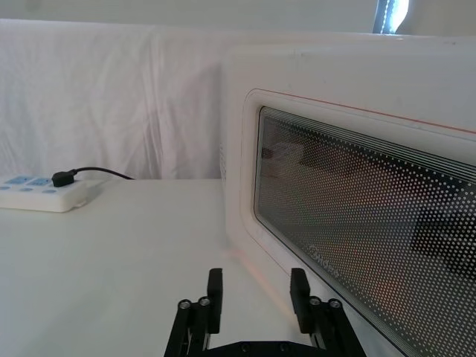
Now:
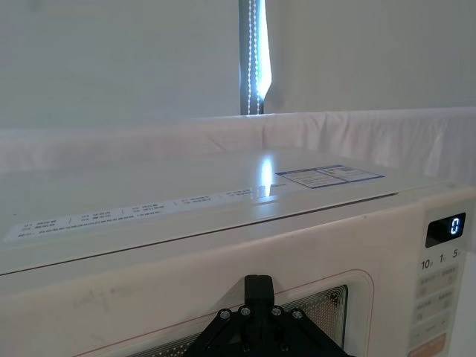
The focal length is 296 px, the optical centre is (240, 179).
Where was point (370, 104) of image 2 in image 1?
out of view
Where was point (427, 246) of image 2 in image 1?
out of view
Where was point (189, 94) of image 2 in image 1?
[330, 21]
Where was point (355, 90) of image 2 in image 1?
out of view
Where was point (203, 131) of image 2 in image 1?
[349, 42]
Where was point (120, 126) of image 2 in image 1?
[293, 31]
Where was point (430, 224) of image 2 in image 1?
out of view
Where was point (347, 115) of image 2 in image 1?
out of view
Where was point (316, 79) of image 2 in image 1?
[454, 13]
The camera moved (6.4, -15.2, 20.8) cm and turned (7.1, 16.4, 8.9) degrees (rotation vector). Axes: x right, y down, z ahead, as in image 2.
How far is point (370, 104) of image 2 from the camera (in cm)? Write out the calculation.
Match in image 1: out of view, so can't triangulate
Depth by eye ≈ 88.5 cm
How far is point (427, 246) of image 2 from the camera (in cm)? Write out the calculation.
Match in image 1: out of view, so can't triangulate
Depth by eye ≈ 24.8 cm
